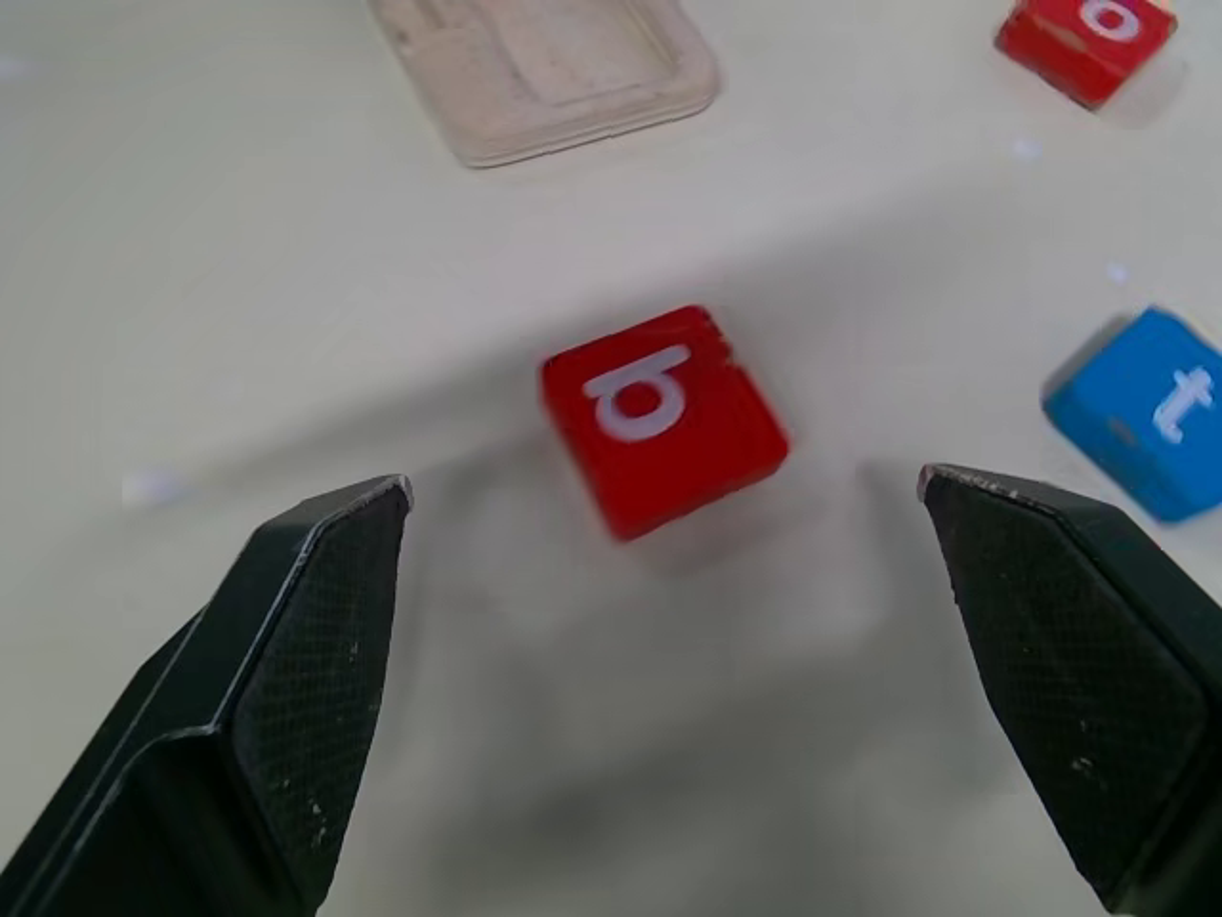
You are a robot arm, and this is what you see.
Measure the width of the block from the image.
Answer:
3.1 centimetres
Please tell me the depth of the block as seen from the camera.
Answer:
11.8 centimetres
